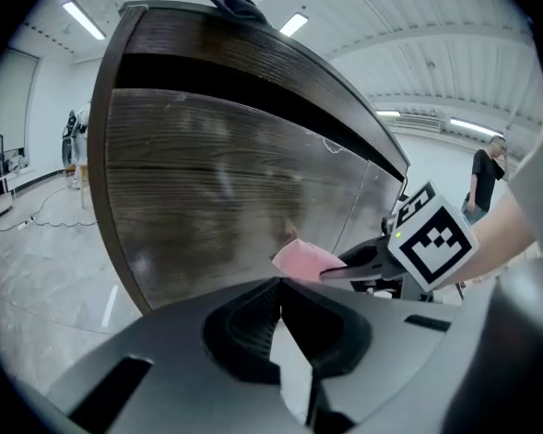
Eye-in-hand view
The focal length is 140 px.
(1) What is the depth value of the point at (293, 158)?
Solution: 149 millimetres.
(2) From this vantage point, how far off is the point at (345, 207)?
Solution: 255 millimetres.
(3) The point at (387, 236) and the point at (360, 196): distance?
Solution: 146 millimetres.
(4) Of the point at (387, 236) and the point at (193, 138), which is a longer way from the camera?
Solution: The point at (387, 236).
